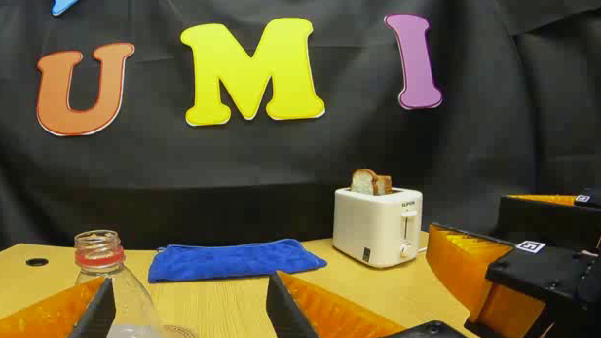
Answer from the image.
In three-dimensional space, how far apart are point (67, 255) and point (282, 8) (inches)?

34.6

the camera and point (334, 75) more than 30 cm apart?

Yes

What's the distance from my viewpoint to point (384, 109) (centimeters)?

79.1

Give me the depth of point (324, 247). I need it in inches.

26.5

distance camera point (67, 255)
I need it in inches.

20.4

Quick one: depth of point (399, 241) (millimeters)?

541

